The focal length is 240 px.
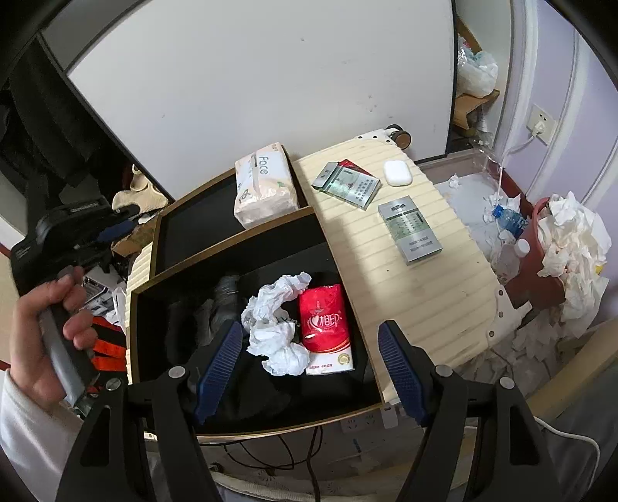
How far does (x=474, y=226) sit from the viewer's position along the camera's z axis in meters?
0.529

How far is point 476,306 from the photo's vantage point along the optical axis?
9.13 inches

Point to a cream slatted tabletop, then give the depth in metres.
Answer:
(386, 289), 0.270 metres

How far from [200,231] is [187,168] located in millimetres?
137

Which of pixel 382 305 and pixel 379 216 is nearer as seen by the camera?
pixel 382 305

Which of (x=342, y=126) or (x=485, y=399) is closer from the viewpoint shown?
(x=485, y=399)

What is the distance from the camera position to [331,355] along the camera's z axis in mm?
221

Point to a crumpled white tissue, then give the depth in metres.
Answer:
(276, 332), 0.197 metres

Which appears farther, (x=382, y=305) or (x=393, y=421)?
(x=393, y=421)

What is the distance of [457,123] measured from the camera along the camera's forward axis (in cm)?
41.8

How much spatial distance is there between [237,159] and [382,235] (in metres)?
0.317

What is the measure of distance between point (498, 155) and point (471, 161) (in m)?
0.102

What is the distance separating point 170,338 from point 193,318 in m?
0.059

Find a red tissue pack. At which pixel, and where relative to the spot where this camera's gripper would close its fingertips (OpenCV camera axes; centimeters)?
(326, 328), offset (1.6, 3.0, 10.4)

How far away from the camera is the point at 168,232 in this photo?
0.434 meters

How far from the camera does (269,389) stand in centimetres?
21.8

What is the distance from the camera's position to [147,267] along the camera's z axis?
1.363 feet

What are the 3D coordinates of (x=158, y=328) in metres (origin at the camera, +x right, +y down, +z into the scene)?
(-0.241, 0.104, 0.311)

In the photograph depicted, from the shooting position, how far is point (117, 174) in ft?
2.113

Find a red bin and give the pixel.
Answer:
(540, 282)

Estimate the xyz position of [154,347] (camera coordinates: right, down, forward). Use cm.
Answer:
(-23.4, 12.8, 28.4)

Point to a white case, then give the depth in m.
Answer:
(398,173), 0.321 m
